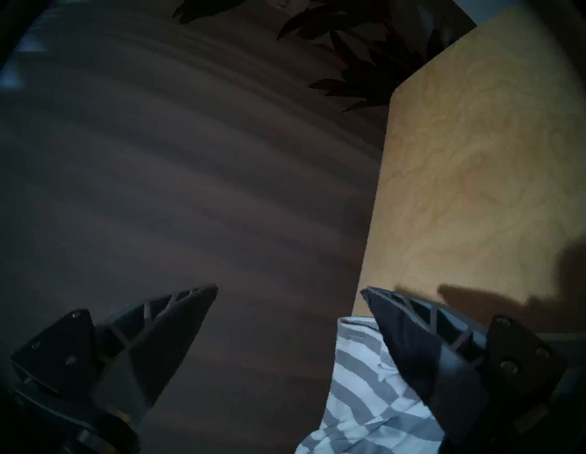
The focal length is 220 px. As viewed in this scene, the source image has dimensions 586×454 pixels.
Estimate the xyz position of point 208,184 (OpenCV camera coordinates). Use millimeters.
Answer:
(-254, -130, 688)

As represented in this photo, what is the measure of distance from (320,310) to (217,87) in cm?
87.4

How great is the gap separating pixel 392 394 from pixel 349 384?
7.7 centimetres

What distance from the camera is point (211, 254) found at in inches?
26.25

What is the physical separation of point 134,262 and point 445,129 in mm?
736

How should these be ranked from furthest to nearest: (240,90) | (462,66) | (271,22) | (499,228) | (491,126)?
(271,22) > (240,90) > (462,66) > (491,126) > (499,228)

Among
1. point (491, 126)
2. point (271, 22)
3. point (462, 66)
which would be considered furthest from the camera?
point (271, 22)

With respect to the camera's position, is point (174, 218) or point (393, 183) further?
point (174, 218)

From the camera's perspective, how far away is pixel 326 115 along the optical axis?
0.88 meters

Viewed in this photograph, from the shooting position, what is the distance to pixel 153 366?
62mm

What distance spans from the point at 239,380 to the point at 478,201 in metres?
0.78

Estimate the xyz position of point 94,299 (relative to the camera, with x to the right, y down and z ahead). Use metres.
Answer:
(-0.543, 0.207, 0.531)

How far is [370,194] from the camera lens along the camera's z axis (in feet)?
3.04

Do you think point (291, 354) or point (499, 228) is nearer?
point (499, 228)

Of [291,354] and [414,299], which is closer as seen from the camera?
[414,299]

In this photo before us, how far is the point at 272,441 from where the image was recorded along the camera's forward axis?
0.66 m

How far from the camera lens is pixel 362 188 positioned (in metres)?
0.91

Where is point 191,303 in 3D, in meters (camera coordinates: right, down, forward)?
(-0.039, 0.031, 0.085)

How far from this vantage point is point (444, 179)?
193mm

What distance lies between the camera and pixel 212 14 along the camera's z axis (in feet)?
2.11

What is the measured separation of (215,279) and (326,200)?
48.3 cm

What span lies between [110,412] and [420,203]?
0.25 m

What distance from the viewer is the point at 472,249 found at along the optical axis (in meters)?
0.15
